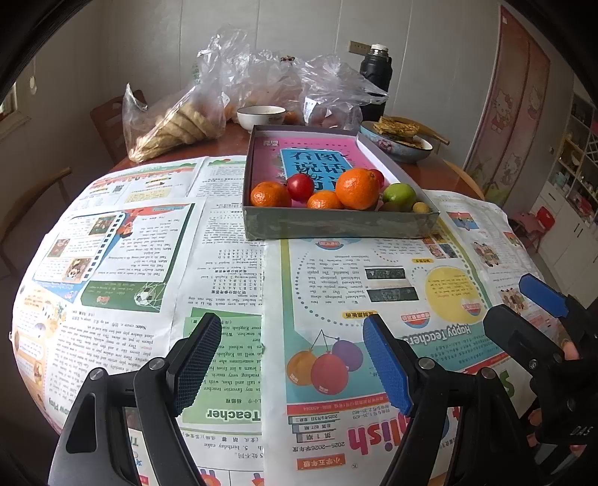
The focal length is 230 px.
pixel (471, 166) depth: 1313 millimetres
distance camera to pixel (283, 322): 172 millimetres
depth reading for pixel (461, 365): 145 millimetres
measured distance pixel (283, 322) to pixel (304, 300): 27 millimetres
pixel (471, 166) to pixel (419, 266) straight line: 1804 millimetres
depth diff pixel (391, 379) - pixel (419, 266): -149 millimetres
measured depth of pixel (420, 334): 168 millimetres
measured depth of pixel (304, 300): 188 millimetres
